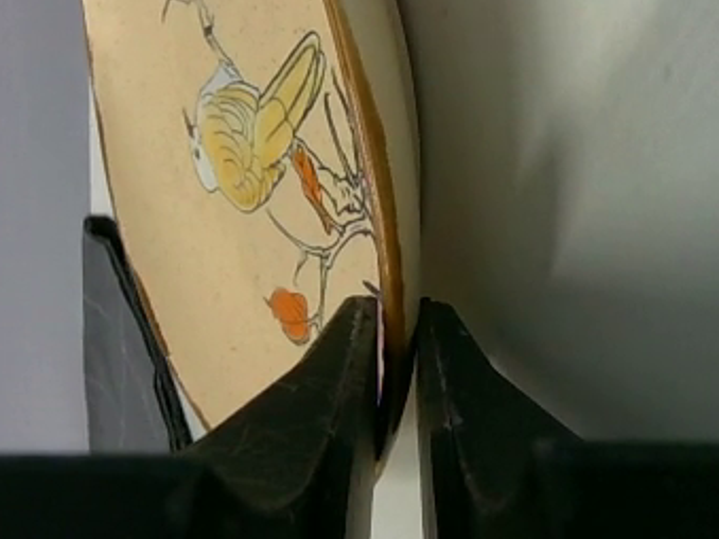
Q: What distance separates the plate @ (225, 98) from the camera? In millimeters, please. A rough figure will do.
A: 200 mm
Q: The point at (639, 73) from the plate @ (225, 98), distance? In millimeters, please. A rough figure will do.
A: 121 mm
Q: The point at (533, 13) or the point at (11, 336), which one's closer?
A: the point at (533, 13)
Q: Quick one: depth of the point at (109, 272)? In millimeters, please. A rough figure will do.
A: 458 mm
